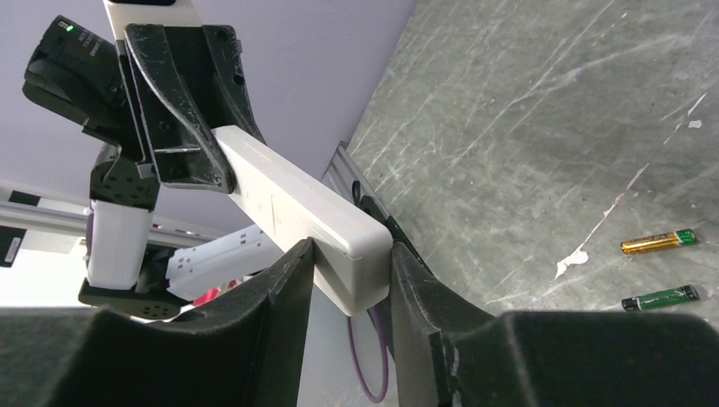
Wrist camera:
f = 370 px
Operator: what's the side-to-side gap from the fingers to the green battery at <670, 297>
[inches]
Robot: Measured sideways from the fingers, the position of the green battery at <670, 297> is 8.2 inches right.
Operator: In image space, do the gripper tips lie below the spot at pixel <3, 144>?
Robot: Yes.
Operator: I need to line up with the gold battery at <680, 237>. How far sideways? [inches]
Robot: With respect to the gripper tips, the lateral displacement of the gold battery at <680, 237> is 8.6 inches right.
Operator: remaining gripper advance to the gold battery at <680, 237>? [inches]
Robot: The remaining forward travel before the fingers are even with the gold battery at <680, 237> is 2.3 inches.
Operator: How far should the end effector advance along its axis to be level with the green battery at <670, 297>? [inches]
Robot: Only counting the approach direction, the green battery at <670, 297> is forward of the fingertip plane by 1.1 inches.
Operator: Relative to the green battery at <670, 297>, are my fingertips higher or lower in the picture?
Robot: The fingertips are higher in the picture.
